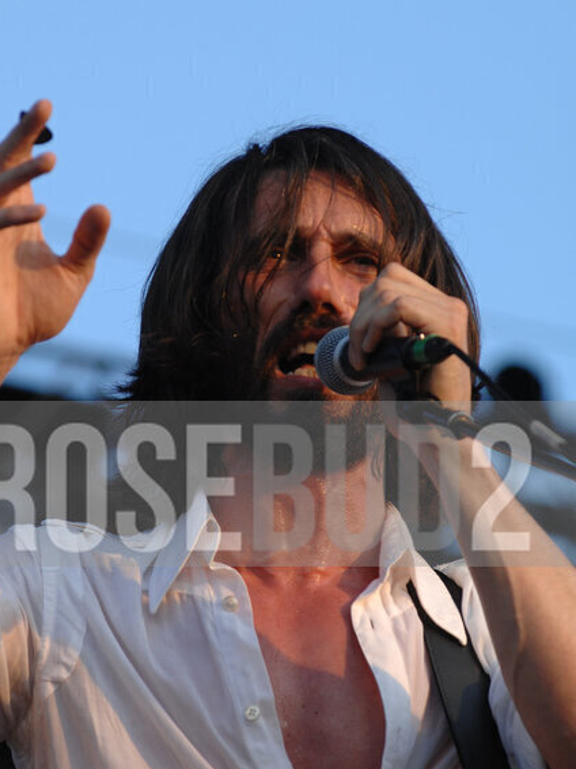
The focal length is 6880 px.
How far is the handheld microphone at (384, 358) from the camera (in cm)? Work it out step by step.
Opposite edges: (315, 352), (430, 365)
Real size across the line of sight ≈ 8.5 cm
Size in pixels = √((430 - 315)² + (365 - 352)²) = 116 px
Distance = focal length · real size / size in pixels = 6880 · 8.5 / 116 = 504.1 cm
